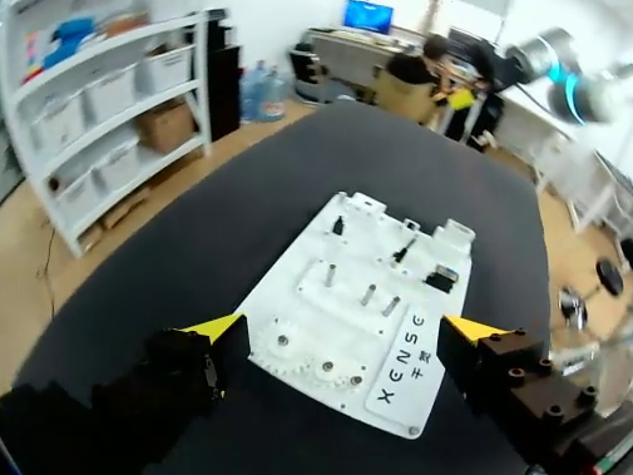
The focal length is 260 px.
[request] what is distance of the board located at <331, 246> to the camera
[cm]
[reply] About 37.8 centimetres from the camera.
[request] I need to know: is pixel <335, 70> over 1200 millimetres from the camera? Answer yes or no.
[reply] Yes
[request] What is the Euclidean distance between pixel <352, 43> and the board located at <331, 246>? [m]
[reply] Estimated: 2.626 metres.
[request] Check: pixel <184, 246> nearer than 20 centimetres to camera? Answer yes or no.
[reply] No
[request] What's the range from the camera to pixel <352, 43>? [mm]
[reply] Roughly 2107 millimetres from the viewpoint.
